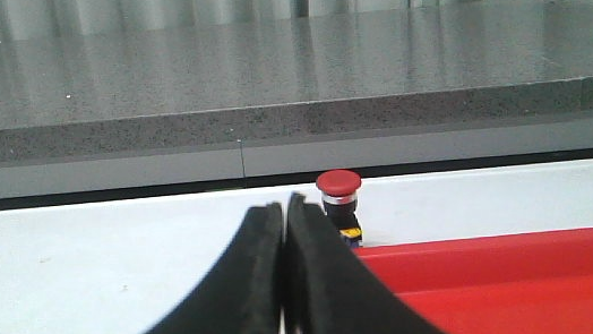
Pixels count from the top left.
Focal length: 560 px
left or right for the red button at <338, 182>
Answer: The red button at <338, 182> is positioned to the gripper's right.
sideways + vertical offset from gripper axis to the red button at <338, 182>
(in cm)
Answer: The alignment correction needed for the red button at <338, 182> in the tool frame is 5.2 cm to the right and 14.7 cm down.
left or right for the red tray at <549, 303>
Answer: The red tray at <549, 303> is positioned to the gripper's right.
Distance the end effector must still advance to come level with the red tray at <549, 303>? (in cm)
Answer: The fingertips would come level with the red tray at <549, 303> after a forward move of 23.9 cm.
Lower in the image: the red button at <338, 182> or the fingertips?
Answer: The fingertips are lower in the image.
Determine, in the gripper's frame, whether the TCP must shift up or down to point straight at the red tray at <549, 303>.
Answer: For pointing at the red tray at <549, 303>, the required vertical shift in gripper coordinates is down.
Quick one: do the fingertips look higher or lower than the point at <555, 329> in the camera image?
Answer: In the camera image, the fingertips appear higher than the point at <555, 329>.
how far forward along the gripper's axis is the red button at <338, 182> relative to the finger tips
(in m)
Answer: Projected onto the approach axis, the distance from the fingertips to the red button at <338, 182> comes to 0.321 m.
